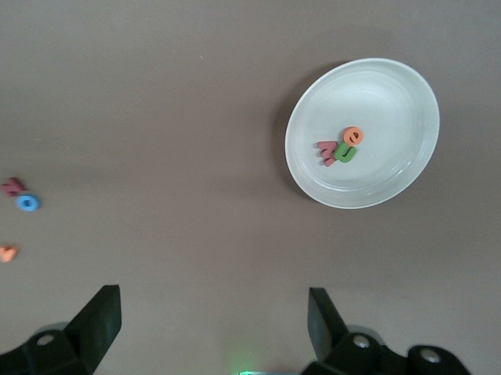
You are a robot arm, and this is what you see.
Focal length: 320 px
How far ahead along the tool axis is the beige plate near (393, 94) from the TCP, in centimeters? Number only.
25.6

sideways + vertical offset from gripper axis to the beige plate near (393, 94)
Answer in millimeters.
209 right; 137 up

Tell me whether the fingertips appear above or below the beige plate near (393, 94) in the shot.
below

